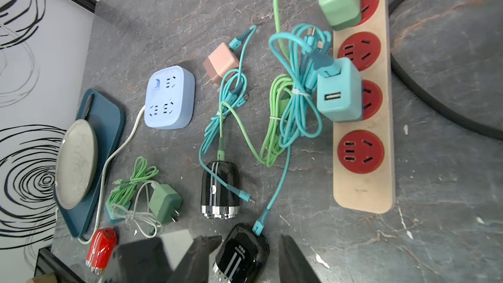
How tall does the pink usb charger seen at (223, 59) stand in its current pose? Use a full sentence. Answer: The pink usb charger seen at (223, 59) stands 2.6 cm high.
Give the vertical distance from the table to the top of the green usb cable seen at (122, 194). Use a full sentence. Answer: Measured up from the table, the highest point of the green usb cable seen at (122, 194) is at 3.8 cm.
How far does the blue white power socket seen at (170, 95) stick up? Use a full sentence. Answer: The blue white power socket seen at (170, 95) rises 3.3 cm from the table.
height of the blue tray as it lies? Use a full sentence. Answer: As it sits, the blue tray is 1.5 cm tall.
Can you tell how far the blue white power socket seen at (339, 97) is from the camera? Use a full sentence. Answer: From the viewpoint of this photo, the blue white power socket seen at (339, 97) is 15.3 cm away.
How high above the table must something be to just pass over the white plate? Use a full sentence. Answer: The top of the white plate is 2.7 cm above the table.
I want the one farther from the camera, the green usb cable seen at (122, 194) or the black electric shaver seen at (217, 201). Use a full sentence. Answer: Between the green usb cable seen at (122, 194) and the black electric shaver seen at (217, 201), the more distant from the lens is the green usb cable.
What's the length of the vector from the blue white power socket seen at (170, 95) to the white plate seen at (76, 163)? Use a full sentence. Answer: Between the blue white power socket seen at (170, 95) and the white plate seen at (76, 163), the distance is 35.7 cm.
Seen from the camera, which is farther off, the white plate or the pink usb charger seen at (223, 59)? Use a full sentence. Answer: Between the white plate and the pink usb charger seen at (223, 59), the object deeper in the scene is the white plate.
